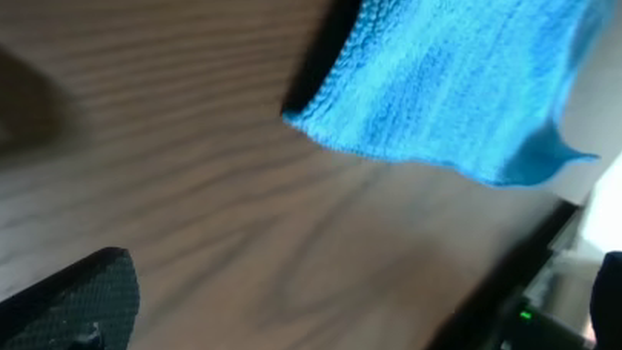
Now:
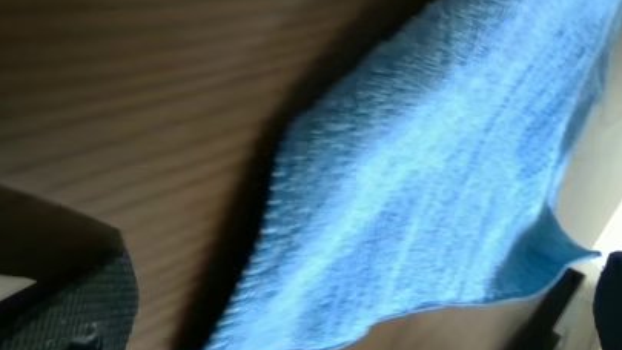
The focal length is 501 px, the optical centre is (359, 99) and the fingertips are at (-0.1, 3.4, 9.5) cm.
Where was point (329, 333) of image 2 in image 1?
[383, 142]
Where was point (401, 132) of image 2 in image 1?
out of view
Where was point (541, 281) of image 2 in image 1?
[543, 174]
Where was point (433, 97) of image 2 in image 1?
out of view
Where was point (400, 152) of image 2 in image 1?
out of view
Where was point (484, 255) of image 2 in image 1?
[497, 141]
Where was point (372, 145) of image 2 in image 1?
out of view
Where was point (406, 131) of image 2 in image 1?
out of view
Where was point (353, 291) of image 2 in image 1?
[403, 112]
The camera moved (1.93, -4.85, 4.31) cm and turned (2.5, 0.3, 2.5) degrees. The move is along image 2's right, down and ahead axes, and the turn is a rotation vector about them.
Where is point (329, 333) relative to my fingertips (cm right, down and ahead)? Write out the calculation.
Same point in image 1: (383, 142)
Lens distortion: small
With the camera's turn undone = (383, 142) rotated by (-2.5, -0.3, -2.5) degrees = (383, 163)
Parallax in y = 163 - 333 = -170 px
Pixels from centre = 163 - 99 = 64 px
Depth = (focal length · move down - pixels from centre · move ahead) / parallax = (501 · (-4.85) - 64 · 4.31) / (-170) = (-2429.85 - 275.84) / (-170) = -2705.69 / (-170) = 15.9 cm
Right of the camera = (x - centre x) · depth / focal length = (329 - 359) · 15.9 / 501 = -1.0 cm
Down from the camera = (y - centre y) · depth / focal length = (333 - 99) · 15.9 / 501 = 7.4 cm
Offset = (right, down, depth) - fingertips = (-1.0, 7.4, 15.9) - (-0.1, 3.4, 9.5) = (-0.9, 4.0, 6.4) cm
Would closing now pinch that exact spot? no
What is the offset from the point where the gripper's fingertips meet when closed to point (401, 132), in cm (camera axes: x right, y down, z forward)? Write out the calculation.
Same point in image 1: out of view, so can't triangulate
Depth by eye ≈ 14.0 cm
Right of the camera = (x - centre x) · depth / focal length = (401 - 359) · 14.0 / 501 = 1.2 cm
Down from the camera = (y - centre y) · depth / focal length = (132 - 99) · 14.0 / 501 = 0.9 cm
Offset = (right, down, depth) - fingertips = (1.2, 0.9, 14.0) - (-0.1, 3.4, 9.5) = (1.3, -2.5, 4.5) cm
Would closing now pinch that exact spot? no
